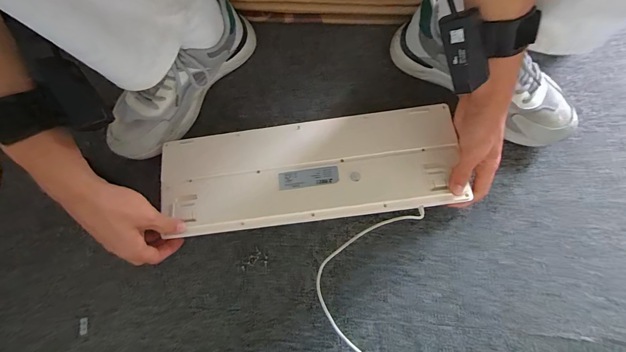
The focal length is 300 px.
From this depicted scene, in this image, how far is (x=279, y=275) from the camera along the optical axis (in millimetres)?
405

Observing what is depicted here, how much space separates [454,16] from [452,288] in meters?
0.324

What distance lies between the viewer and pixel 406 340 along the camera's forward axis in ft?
1.256

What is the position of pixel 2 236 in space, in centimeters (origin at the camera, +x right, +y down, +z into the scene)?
(-45.9, 8.9, 44.2)

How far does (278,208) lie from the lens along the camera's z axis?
0.391 meters

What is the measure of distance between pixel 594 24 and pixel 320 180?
31.1 cm

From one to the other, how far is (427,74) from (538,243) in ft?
0.933

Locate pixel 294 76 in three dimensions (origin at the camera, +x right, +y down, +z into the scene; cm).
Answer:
(-3.0, -15.9, 47.6)

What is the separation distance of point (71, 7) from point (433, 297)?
47.8cm

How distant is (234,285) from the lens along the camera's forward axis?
404 mm

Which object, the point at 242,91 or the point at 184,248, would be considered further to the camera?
the point at 242,91

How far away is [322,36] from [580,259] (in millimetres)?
495

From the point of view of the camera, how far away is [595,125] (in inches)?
17.55

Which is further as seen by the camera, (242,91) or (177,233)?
(242,91)

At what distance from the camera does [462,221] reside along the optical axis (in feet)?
1.365

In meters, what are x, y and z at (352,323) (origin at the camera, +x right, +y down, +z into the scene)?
(0.051, 0.191, 0.387)

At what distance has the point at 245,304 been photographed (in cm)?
39.8

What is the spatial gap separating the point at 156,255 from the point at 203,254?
6.0cm

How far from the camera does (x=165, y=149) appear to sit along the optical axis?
0.429 metres

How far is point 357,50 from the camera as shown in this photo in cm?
48.5
